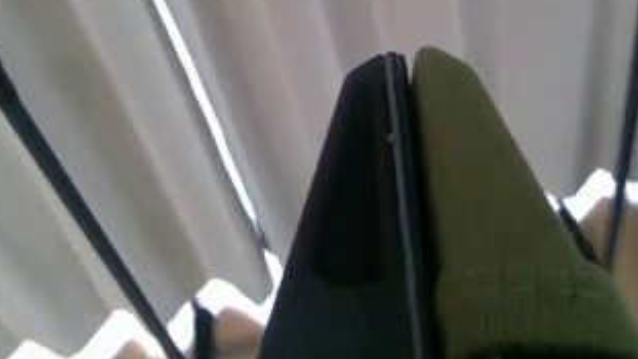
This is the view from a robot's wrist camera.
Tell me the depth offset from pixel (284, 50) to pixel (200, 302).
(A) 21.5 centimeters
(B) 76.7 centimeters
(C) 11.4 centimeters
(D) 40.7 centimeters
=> D
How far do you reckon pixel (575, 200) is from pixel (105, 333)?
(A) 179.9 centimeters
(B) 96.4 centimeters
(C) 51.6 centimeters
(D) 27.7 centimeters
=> B
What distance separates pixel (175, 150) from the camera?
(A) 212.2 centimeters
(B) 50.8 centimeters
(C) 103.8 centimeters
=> C
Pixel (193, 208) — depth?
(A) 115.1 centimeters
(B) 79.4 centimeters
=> A
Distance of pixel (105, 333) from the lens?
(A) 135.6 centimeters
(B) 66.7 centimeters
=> A
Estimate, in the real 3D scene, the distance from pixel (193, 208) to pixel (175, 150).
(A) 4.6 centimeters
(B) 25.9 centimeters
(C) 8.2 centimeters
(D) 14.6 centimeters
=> D
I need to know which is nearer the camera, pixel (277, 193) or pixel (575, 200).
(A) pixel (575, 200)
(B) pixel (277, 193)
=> B
